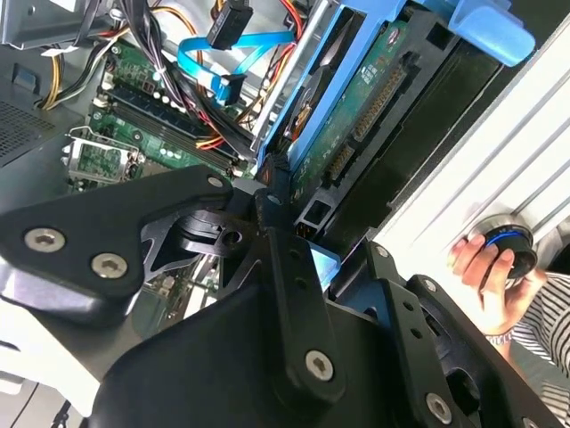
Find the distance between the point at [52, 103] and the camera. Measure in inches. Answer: 13.6 in
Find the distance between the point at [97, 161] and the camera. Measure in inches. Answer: 15.4 in
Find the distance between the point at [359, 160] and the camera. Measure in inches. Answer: 4.4 in
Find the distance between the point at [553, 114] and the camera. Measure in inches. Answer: 14.3 in
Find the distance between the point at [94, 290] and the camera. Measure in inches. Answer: 2.4 in
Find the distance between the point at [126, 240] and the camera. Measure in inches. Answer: 2.9 in
